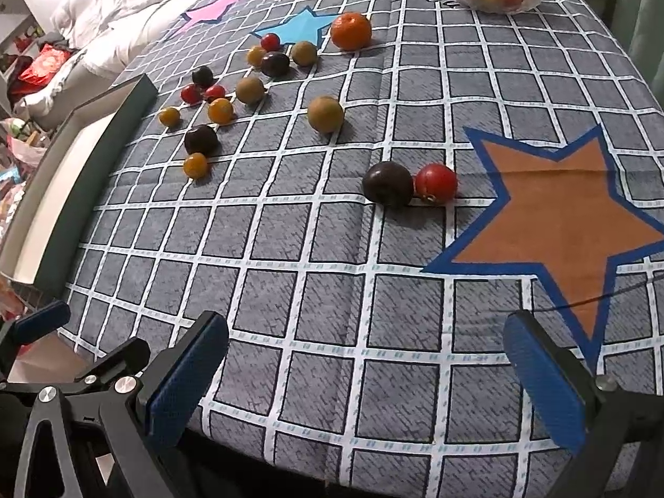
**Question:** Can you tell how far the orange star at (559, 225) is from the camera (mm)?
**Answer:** The orange star at (559, 225) sits about 158 mm away.

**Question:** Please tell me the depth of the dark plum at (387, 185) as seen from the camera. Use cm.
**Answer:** Somewhere near 17.3 cm.

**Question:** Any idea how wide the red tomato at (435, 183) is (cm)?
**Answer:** Roughly 2.4 cm.

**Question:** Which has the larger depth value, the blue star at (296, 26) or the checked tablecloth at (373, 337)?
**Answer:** That's the blue star.

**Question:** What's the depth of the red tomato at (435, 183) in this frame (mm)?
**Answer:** 167 mm from the camera.

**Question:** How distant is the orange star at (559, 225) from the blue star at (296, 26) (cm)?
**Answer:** Looks like 35.3 cm.

